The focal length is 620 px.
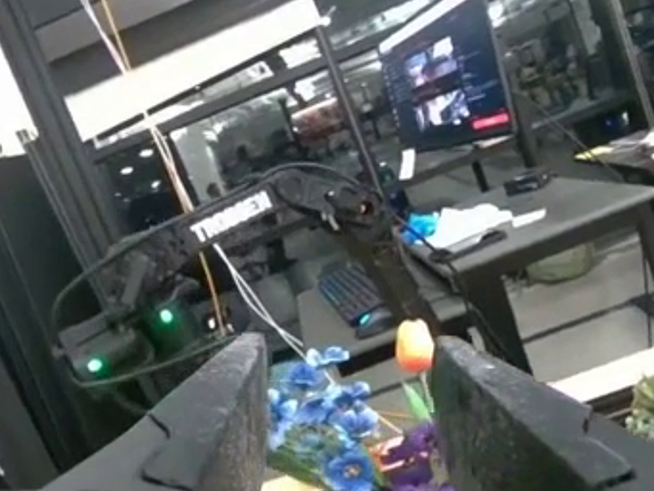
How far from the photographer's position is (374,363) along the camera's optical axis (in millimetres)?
1259

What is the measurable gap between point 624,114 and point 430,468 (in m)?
3.858

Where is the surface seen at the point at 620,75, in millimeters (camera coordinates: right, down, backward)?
(1717, -995, -3707)

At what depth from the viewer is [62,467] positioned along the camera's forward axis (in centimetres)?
260.9

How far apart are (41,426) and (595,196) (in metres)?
2.338

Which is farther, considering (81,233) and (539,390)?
(81,233)

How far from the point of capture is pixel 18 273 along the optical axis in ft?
8.637

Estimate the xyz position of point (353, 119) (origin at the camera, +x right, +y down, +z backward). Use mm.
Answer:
(154, -741, -3685)

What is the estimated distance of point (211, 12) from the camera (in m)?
3.496

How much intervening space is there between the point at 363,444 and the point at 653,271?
2.530 meters

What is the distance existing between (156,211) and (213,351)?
3.171m

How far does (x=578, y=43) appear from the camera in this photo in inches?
146.99

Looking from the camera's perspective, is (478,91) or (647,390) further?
(478,91)

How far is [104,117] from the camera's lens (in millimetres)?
3548

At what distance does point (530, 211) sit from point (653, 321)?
1733 millimetres

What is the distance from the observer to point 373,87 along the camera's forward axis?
3.685 m

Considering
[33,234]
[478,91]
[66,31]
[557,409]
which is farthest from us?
[66,31]

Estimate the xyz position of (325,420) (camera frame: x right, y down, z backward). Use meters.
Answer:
(-0.002, 0.124, -0.438)

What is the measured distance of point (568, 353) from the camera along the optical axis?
282.5cm

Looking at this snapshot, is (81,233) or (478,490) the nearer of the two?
(478,490)

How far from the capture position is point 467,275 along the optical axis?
1243 mm

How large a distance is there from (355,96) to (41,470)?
8.375 feet

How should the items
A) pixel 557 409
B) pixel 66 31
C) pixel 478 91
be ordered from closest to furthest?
pixel 557 409 → pixel 478 91 → pixel 66 31
